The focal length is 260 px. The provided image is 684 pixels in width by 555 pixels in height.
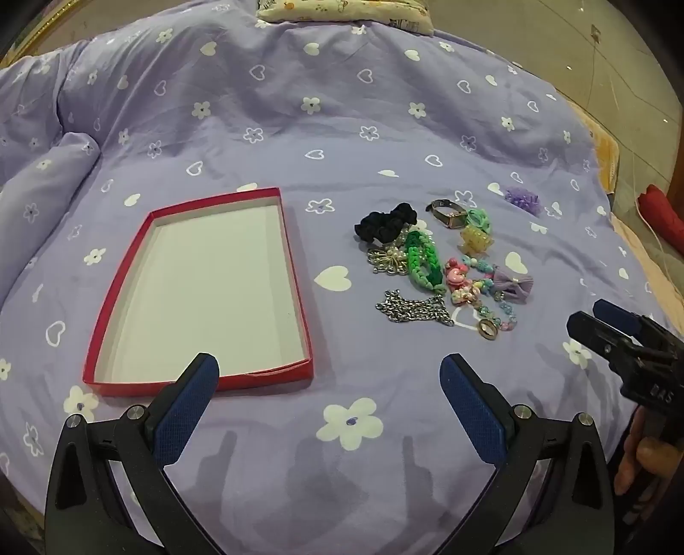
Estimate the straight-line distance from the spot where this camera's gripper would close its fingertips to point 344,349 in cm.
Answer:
8.2

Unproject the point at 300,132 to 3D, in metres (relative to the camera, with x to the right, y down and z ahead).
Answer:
(-0.062, -0.311, 0.489)

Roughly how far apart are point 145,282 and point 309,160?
0.344 meters

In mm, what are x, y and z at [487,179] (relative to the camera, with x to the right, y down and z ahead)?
(335, -215, 460)

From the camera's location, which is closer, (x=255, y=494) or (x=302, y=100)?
(x=255, y=494)

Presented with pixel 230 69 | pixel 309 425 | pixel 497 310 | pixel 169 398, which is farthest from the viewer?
pixel 230 69

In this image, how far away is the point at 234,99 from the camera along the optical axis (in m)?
0.436

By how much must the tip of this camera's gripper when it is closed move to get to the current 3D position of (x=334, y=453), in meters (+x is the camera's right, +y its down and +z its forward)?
(0.003, 0.067, 0.000)

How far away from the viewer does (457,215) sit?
32.8cm

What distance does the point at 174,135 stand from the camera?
1.444 ft

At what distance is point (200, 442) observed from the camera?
0.133 m

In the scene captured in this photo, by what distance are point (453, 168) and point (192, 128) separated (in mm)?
563

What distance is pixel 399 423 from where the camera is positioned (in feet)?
0.485

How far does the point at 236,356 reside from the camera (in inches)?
8.09

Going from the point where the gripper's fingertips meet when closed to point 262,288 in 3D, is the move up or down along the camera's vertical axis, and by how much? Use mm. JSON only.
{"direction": "up", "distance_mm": 27}

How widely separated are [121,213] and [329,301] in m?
0.428

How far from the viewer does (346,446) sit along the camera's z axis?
5.26 inches

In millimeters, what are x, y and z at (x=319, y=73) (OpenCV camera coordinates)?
(-22, -459, 451)

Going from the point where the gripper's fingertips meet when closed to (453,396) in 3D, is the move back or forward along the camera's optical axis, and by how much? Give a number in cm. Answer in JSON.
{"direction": "back", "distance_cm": 4.1}

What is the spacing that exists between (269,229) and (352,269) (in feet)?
0.434

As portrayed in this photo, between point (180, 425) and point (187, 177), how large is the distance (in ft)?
1.619

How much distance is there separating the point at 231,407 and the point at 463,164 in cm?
59.1

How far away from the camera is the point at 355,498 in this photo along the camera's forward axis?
11.0 cm

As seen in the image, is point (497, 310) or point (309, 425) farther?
point (497, 310)

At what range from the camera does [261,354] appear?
0.679 ft

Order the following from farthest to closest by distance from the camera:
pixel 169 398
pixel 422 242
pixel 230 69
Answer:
1. pixel 230 69
2. pixel 422 242
3. pixel 169 398

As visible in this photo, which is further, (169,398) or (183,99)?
(183,99)
